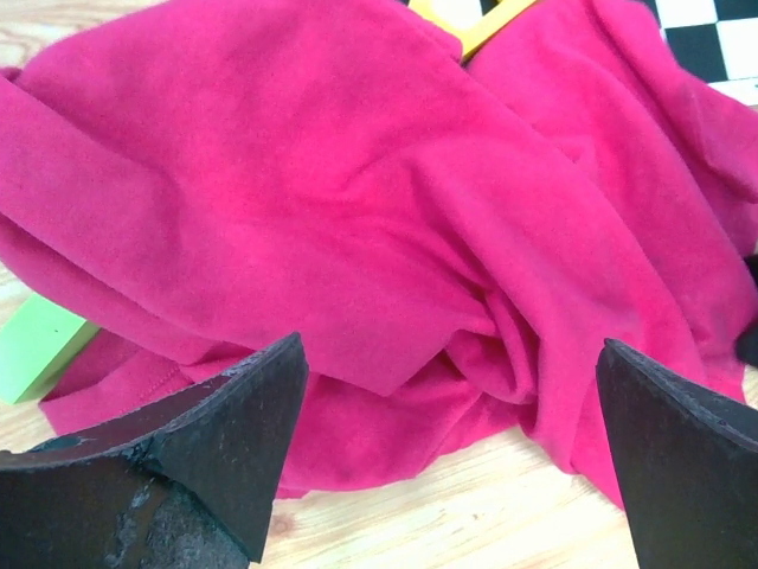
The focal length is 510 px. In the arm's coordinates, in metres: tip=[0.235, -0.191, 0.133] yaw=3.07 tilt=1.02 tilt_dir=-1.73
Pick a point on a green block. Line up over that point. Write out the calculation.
Green block: pixel (43, 337)
Spot straight below the gripper: (426, 349)
Error right in the image: about -0.169 m
Error up in the image: about 0.003 m
Image right, in the arm's axes = (cos(yaw), sin(yaw)) = (cos(3.07), sin(3.07)) = (-0.997, 0.072)
Image up, in the arm's axes = (-sin(yaw), cos(yaw)) = (-0.072, -0.997)
Move = error right * image right + error up * image up = -0.169 * (-0.997, 0.072) + 0.003 * (-0.072, -0.997) = (0.168, -0.015) m
New position = tip + move = (0.235, -0.191) + (0.168, -0.015) = (0.403, -0.206) m
Distance to move = sqrt(0.168^2 + (-0.015)^2) = 0.169 m
Lined up already (within 0.02 m)? 0.169 >= 0.02, so no
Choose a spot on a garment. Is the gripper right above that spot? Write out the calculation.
Garment: pixel (252, 172)
Spot straight below the gripper: (426, 349)
Error right in the image: about -0.078 m
Error up in the image: about 0.077 m
Image right, in the arm's axes = (cos(yaw), sin(yaw)) = (cos(3.07), sin(3.07)) = (-0.997, 0.072)
Image up, in the arm's axes = (-sin(yaw), cos(yaw)) = (-0.072, -0.997)
Move = error right * image right + error up * image up = -0.078 * (-0.997, 0.072) + 0.077 * (-0.072, -0.997) = (0.072, -0.082) m
New position = tip + move = (0.235, -0.191) + (0.072, -0.082) = (0.307, -0.273) m
Distance to move = sqrt(0.072^2 + (-0.082)^2) = 0.109 m
Lined up (within 0.02 m)? 0.109 >= 0.02, so no
